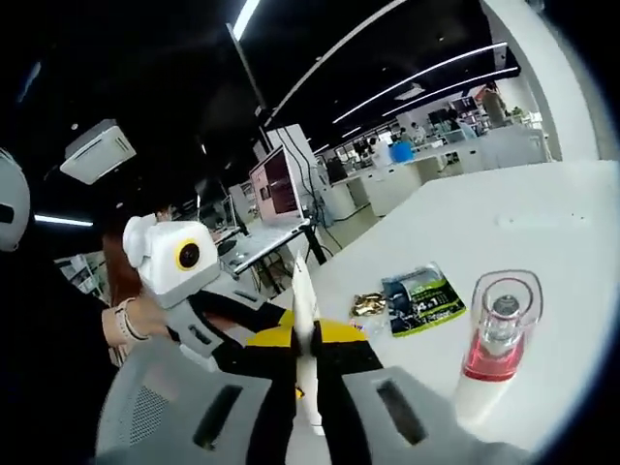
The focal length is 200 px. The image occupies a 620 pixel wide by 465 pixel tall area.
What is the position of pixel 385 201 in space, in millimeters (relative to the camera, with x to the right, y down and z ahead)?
(1126, -445, 2837)

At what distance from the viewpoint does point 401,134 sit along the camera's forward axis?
442.0cm

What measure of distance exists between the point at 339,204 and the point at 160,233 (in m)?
3.636

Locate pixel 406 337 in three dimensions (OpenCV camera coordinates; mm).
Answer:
(135, 145, 231)

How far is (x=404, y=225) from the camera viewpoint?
58.9cm

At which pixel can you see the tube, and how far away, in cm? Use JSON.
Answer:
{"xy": [304, 328], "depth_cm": 10.7}

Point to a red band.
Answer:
(491,365)

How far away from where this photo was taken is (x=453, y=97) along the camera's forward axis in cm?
294.4

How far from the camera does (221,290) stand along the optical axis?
179 millimetres

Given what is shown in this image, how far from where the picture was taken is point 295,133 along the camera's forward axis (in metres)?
4.074

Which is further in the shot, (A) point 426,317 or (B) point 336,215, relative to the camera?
(B) point 336,215

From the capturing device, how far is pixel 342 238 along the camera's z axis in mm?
2933

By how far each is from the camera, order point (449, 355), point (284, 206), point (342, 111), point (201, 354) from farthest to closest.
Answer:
point (342, 111) > point (284, 206) > point (449, 355) > point (201, 354)

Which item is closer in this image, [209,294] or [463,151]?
[209,294]

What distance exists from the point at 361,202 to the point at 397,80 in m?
2.868

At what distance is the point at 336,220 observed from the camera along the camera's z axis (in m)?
3.925

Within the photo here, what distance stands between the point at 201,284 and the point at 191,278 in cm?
1.8

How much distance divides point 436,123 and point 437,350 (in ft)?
16.979

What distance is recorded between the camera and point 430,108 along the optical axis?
139.73 inches
